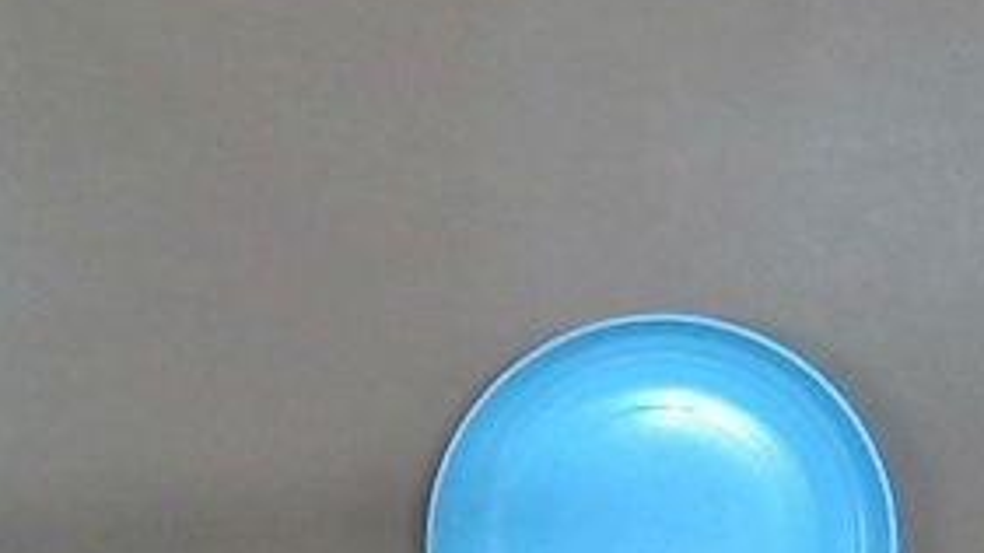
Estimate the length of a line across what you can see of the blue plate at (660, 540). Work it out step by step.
Actual size ≈ 19.9 cm
Edge pixels: (425, 547), (898, 547)
Size in the image = 898 - 425 = 473 px
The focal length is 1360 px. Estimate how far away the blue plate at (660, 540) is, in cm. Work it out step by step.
Depth = focal length · actual size / size in the image = 1360 · 19.9 / 473 = 57.2 cm
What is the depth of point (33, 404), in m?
0.589
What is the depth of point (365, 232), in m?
0.579
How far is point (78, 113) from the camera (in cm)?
57.6
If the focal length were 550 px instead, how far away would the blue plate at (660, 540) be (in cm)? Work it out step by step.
Depth = focal length · actual size / size in the image = 550 · 19.9 / 473 = 23.1 cm
